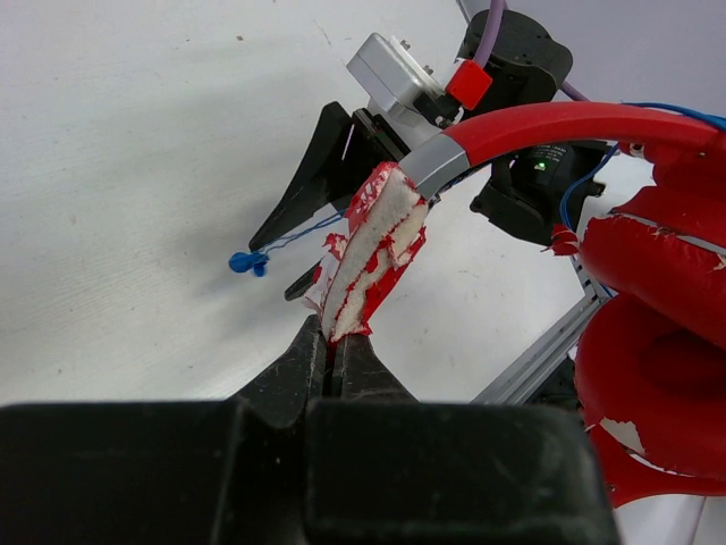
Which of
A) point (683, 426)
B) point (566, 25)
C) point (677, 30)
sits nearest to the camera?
point (683, 426)

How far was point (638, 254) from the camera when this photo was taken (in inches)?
5.10

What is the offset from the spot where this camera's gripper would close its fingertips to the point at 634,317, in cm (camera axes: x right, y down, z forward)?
(11.3, -0.1, 2.0)

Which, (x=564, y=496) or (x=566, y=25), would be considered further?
(x=566, y=25)

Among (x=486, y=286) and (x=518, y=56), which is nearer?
(x=518, y=56)

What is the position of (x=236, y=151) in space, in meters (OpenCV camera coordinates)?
(-0.116, -0.123, 0.438)

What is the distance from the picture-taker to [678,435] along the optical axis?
147 millimetres

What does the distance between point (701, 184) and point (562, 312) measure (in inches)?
23.56

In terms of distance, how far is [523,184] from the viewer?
0.317m

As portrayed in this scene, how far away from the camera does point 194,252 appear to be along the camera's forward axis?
0.400m

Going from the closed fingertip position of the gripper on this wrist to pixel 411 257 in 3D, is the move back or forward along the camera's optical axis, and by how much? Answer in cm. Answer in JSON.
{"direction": "back", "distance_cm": 3.2}

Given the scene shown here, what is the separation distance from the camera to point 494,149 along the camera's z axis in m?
0.108

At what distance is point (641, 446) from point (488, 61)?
0.217 m

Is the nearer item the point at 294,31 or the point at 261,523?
the point at 261,523

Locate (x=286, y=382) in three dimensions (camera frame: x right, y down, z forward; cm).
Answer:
(-1.4, 2.1, 8.9)

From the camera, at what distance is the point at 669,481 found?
170mm

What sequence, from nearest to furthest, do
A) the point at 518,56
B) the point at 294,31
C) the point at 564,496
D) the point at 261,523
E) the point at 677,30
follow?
the point at 564,496, the point at 261,523, the point at 518,56, the point at 294,31, the point at 677,30

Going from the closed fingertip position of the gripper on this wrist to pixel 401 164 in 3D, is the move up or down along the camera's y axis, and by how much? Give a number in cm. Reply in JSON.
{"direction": "up", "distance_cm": 4.5}

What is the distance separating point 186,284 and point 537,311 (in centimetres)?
48.4

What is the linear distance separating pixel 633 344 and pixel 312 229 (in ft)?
1.130

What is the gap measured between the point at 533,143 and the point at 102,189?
0.365 metres

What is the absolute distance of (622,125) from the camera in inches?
4.31

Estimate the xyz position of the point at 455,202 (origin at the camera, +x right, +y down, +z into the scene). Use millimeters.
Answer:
(134, -98, 591)

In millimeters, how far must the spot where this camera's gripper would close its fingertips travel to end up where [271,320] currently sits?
289

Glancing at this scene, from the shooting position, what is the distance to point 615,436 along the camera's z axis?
16.1 centimetres

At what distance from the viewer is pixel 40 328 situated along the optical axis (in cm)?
32.9

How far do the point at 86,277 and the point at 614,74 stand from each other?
70.2 centimetres
